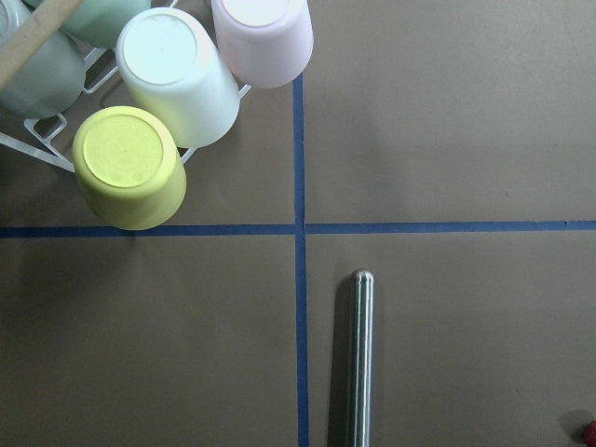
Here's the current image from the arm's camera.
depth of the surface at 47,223 39.9 cm
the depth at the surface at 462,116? 42.9 cm
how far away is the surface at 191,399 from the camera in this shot 39.7 cm
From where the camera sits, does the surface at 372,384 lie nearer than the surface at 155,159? no
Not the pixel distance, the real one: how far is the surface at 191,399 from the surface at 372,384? 16.9 cm
